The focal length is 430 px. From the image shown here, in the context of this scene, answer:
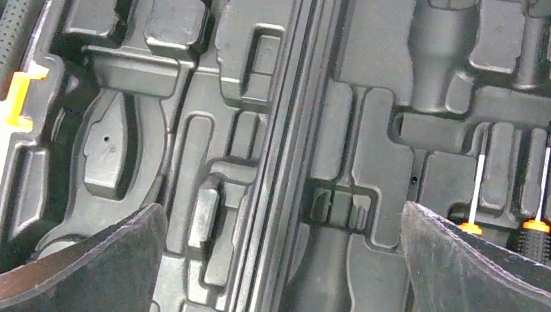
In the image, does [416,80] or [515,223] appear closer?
[515,223]

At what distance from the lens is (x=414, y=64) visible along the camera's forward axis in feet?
0.757

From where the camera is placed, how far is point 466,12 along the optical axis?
23.0cm

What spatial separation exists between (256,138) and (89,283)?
0.521 feet

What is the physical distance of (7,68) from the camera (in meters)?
0.271

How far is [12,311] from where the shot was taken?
6.7cm

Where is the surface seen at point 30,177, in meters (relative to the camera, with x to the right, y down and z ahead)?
(-0.133, 0.012, 0.238)

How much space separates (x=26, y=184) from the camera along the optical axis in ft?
0.778

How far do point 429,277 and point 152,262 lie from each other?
8.3cm

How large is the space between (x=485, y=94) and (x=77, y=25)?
227 mm

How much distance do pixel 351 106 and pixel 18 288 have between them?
0.173 m

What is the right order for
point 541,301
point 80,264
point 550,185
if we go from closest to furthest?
point 541,301 < point 80,264 < point 550,185

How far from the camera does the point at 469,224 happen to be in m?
0.200

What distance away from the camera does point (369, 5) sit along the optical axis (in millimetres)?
237

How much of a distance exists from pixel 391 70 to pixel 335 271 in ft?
0.358

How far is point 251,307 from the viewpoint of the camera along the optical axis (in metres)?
0.204

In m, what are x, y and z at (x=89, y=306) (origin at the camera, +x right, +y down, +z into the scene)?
(-0.040, 0.032, 0.093)

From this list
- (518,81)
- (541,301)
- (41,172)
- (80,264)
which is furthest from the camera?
(41,172)

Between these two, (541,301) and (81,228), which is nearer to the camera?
(541,301)

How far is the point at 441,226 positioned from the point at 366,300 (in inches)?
4.28

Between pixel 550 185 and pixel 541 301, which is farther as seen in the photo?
pixel 550 185

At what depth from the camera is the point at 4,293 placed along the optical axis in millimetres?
75

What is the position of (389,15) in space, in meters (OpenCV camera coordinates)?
(0.062, -0.076, 0.234)
